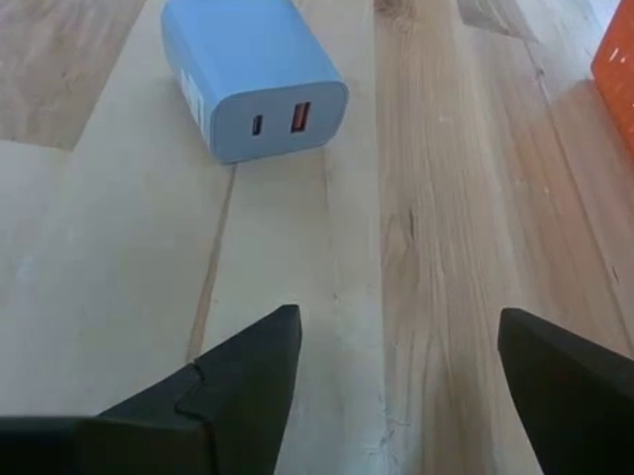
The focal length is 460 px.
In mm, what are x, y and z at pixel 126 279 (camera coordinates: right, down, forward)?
(-50, 11, 125)

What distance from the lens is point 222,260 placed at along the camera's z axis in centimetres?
13.4

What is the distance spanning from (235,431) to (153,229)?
3.24 inches

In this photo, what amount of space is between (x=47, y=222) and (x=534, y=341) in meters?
0.126

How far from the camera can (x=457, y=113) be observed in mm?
193

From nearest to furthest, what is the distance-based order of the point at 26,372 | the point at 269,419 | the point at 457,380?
the point at 269,419 < the point at 26,372 < the point at 457,380

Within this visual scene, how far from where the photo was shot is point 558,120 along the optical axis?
20.5 centimetres

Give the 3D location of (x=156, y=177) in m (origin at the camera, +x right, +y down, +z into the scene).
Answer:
(-0.049, -0.018, 0.146)

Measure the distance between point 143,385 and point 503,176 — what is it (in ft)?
0.474

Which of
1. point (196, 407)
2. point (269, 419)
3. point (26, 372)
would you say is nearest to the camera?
point (196, 407)

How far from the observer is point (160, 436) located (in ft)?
0.158

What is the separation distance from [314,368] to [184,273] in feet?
0.144

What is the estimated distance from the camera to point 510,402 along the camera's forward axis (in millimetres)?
125

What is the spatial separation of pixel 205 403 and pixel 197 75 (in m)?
0.104

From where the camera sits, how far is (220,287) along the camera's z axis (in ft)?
0.425

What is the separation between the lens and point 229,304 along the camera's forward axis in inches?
5.00

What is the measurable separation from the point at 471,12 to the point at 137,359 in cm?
23.8

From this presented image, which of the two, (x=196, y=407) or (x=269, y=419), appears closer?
(x=196, y=407)

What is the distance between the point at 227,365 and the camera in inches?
2.95

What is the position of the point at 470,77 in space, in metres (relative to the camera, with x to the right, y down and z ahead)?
(0.072, -0.075, 0.211)

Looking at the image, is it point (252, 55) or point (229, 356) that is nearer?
point (229, 356)

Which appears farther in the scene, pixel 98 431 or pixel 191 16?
pixel 191 16

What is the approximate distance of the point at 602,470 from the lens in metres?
0.065
